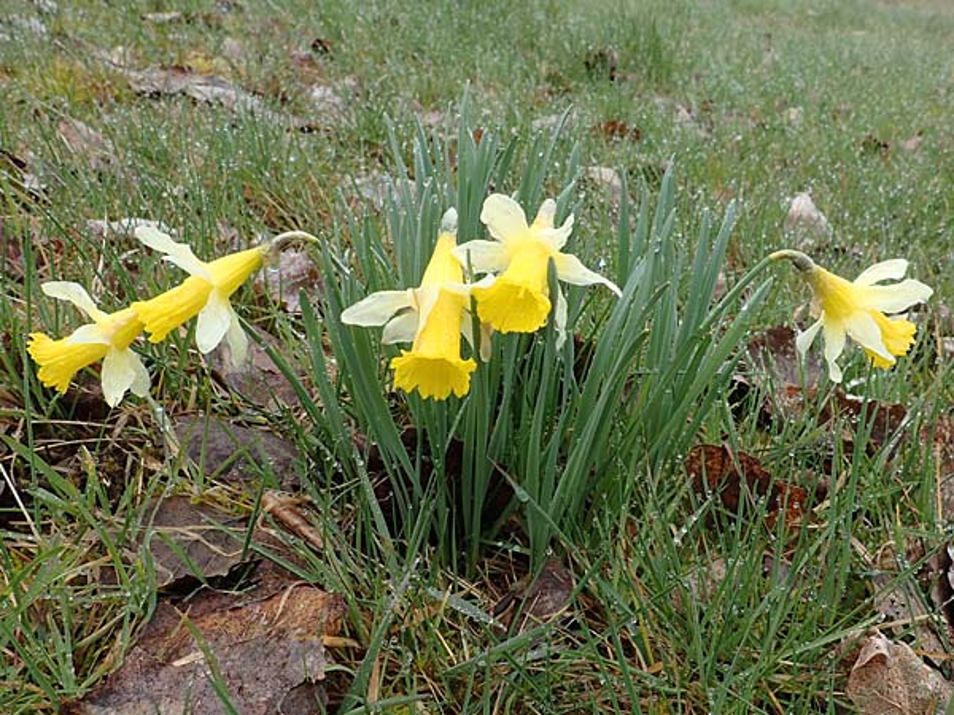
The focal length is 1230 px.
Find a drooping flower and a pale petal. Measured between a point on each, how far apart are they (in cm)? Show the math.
Drooping flower: pixel (426, 323), depth ≈ 37.8 cm
Pale petal: pixel (174, 251), depth ≈ 40.0 cm
Gap across the image ≈ 8.6 cm
Depth gap = 40.0 − 37.8 = 2.2 cm
Total distance = √(gap across the image² + depth gap²) = √(8.6² + 2.2²) = 8.9 cm
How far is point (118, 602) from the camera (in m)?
0.421
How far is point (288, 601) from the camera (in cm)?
42.4
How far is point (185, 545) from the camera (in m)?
0.442
